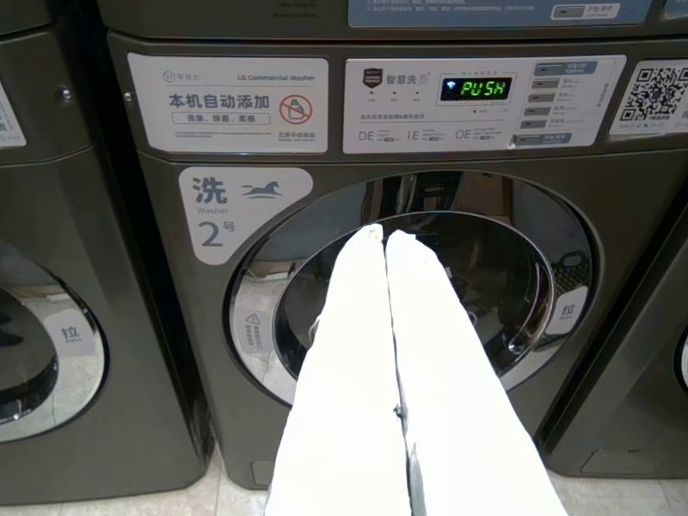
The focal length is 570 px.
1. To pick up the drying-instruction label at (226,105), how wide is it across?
The real-world width of the drying-instruction label at (226,105) is close to 10.0 cm.
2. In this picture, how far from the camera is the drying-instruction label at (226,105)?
The drying-instruction label at (226,105) lies at roughly 56.0 cm from the camera.
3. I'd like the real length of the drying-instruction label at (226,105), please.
In the real world, the longest dimension of the drying-instruction label at (226,105) is about 18.8 cm.
